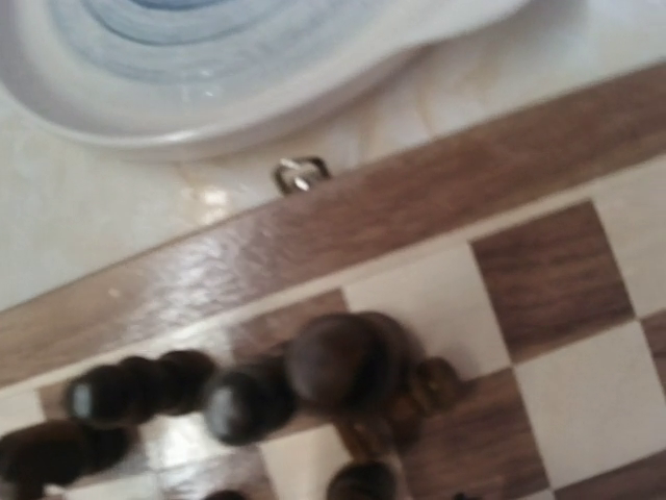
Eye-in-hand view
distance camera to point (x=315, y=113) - 137 mm
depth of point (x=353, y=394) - 69 mm
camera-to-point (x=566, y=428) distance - 109 mm
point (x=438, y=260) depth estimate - 119 mm
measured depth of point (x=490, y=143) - 120 mm
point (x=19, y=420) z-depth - 136 mm
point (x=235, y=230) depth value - 130 mm
